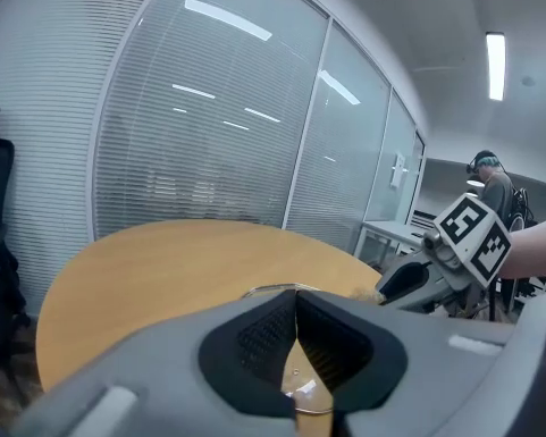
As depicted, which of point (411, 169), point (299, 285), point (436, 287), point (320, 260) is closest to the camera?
point (436, 287)

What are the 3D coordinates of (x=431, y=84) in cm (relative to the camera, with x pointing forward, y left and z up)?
(181.6, -289.2, 249.8)

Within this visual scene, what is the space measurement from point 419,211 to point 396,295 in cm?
422.7

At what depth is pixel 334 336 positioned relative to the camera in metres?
0.073

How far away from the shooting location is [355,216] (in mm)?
1650

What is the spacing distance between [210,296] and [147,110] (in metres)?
0.820

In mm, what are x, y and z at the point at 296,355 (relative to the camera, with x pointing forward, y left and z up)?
(249, -34, -236)

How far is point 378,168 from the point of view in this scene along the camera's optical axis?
64.48 inches

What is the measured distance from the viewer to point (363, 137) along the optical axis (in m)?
1.354

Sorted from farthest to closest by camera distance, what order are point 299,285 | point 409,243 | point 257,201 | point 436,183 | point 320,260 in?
1. point 436,183
2. point 409,243
3. point 257,201
4. point 320,260
5. point 299,285

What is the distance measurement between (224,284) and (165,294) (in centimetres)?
13.9

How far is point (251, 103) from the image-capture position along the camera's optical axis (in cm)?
82.1

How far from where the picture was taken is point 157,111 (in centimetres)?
63.2

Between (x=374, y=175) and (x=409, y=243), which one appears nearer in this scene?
(x=409, y=243)

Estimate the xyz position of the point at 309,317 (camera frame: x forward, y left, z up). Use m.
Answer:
(0.094, -0.021, -0.060)

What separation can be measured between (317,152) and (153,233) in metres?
1.072

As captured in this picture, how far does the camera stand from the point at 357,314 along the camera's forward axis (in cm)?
7.1

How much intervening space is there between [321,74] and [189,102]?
90.5 centimetres

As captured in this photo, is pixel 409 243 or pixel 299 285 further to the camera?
pixel 409 243

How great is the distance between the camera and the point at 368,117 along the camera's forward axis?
4.293ft

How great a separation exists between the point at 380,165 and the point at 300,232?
50.35 inches

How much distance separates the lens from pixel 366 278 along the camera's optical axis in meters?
0.538

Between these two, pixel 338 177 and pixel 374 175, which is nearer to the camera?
pixel 338 177
